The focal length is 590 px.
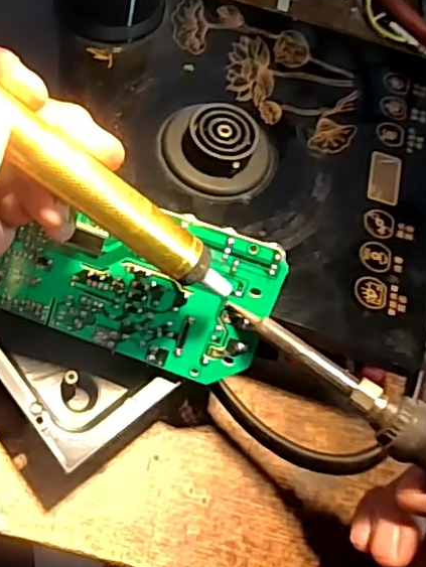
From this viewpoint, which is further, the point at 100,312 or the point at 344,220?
the point at 344,220

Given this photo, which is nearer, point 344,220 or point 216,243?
point 216,243

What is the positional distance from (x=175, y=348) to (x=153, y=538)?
88mm

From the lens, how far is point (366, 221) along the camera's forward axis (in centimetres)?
31.7

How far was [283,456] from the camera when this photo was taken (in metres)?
0.30

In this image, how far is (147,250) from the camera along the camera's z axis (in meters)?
0.22

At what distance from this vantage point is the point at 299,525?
0.969 feet

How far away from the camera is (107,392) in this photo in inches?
11.03

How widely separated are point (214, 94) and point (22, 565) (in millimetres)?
458

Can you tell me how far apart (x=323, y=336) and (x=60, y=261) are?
0.404 ft

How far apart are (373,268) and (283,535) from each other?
132mm

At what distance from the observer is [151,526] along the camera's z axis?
27.7cm

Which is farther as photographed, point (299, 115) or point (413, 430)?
point (299, 115)

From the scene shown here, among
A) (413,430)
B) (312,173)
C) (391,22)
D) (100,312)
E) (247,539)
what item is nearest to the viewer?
(413,430)

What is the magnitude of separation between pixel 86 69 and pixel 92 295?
0.442 ft

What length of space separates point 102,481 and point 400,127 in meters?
0.25

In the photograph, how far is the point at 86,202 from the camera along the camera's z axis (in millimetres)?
203

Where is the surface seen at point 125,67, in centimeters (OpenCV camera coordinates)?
(-5.0, -12.0, 31.9)

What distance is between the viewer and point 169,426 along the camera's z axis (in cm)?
29.8

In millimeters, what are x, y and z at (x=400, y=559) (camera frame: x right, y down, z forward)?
(66, 101, 243)

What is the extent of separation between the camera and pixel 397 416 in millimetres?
231

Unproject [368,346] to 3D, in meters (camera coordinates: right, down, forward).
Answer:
(0.066, 0.028, 0.286)

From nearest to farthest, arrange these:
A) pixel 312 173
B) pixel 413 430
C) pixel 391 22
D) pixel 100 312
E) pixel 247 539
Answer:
pixel 413 430, pixel 100 312, pixel 247 539, pixel 312 173, pixel 391 22
